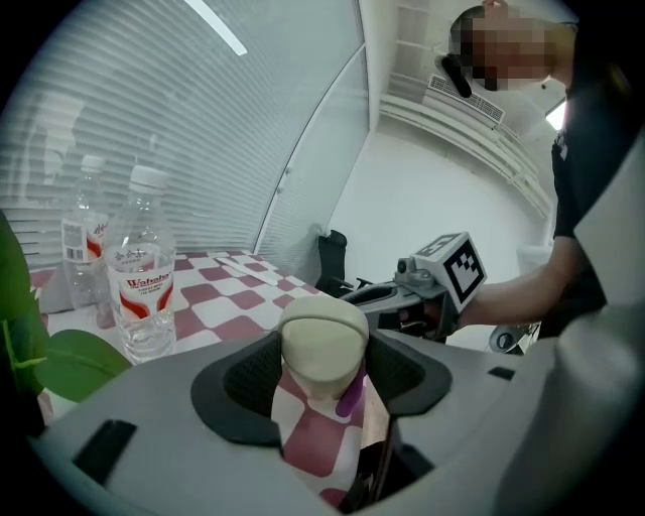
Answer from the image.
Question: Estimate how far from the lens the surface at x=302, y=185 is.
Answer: 90.4 centimetres

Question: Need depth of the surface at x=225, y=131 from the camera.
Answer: 34.5 centimetres

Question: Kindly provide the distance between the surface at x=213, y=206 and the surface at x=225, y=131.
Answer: 25.1 centimetres

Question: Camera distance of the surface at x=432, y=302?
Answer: 14.0 centimetres

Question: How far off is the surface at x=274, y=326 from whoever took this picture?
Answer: 30.6 centimetres

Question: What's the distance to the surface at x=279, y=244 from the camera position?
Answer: 96.1 centimetres

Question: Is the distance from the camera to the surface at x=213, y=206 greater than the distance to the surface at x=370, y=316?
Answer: Yes

